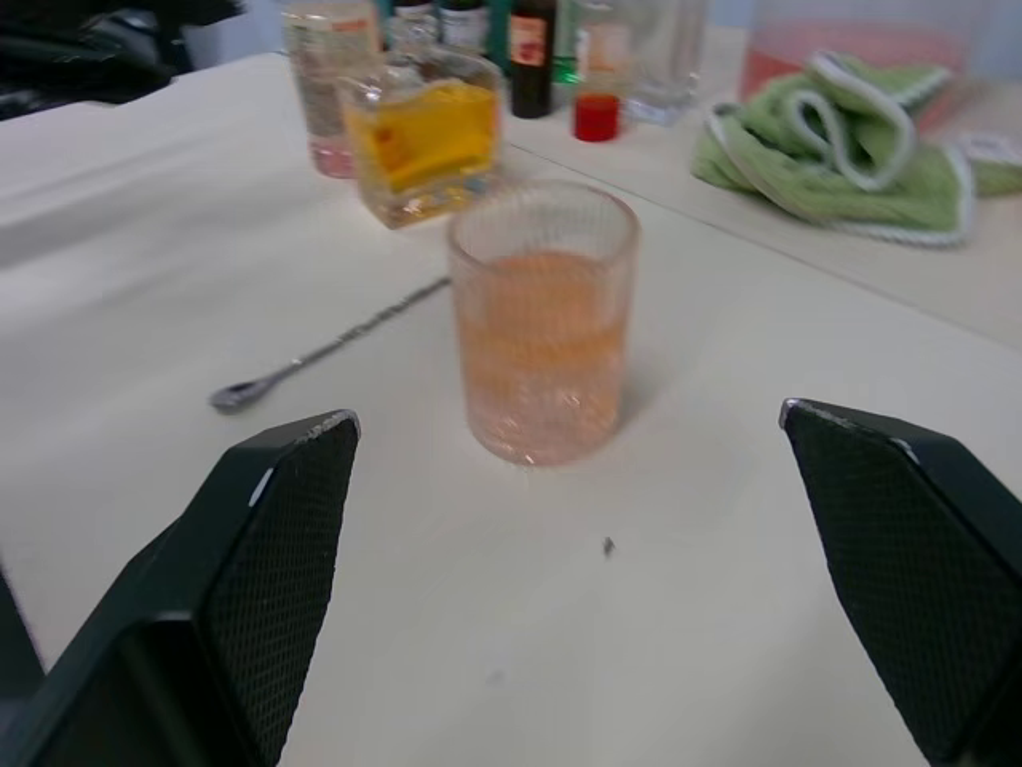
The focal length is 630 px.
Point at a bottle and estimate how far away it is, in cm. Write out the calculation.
Position in the image: (530, 71)
Opposite edges: (510, 59), (551, 59)
Size in the image = 551 - 510 = 41 px
Actual size ≈ 3.5 cm
Distance from the camera = focal length × actual size / size in the image = 630 × 3.5 / 41 = 53.8 cm
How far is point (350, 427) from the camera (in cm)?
10.0
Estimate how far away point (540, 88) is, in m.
0.520
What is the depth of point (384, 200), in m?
0.396
